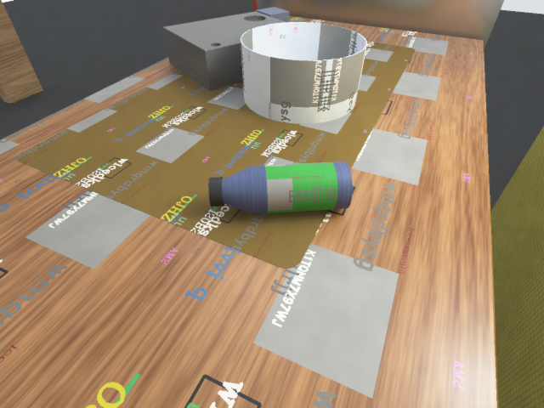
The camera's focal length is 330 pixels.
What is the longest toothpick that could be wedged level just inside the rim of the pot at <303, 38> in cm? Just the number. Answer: 18.8
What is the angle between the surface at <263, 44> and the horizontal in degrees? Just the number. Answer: 90
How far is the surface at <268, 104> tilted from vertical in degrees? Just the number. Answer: 1
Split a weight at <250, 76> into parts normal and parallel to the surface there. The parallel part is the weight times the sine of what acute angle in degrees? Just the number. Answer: 89
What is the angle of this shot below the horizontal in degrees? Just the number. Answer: 42
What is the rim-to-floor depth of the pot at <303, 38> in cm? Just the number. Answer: 8.7
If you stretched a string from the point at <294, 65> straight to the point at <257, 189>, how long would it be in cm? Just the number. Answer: 21.3
